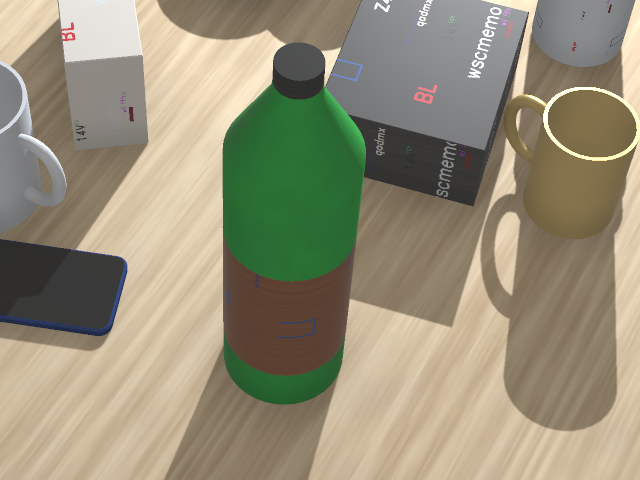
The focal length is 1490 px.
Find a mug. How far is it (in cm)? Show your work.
Pixel: (570, 178)
Edges: (567, 89), (587, 237)
Apparent size = sqrt((587 - 567)^2 + (237 - 89)^2) = 149 px
True size ≈ 12.0 cm
Depth = focal length * true size / apparent size = 1490 * 12.0 / 149 = 120.0 cm
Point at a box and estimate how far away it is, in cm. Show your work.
Pixel: (103, 72)
Edges: (66, 75), (142, 67)
Apparent size = sqrt((142 - 66)^2 + (75 - 67)^2) = 76 px
True size ≈ 5.7 cm
Depth = focal length * true size / apparent size = 1490 * 5.7 / 76 = 111.8 cm
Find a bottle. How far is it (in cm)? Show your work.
Pixel: (289, 232)
Edges: (223, 223), (357, 223)
Apparent size = 357 - 223 = 134 px
True size ≈ 8.5 cm
Depth = focal length * true size / apparent size = 1490 * 8.5 / 134 = 94.5 cm
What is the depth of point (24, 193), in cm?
113.8
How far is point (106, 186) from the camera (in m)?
1.183
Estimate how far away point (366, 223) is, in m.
1.174
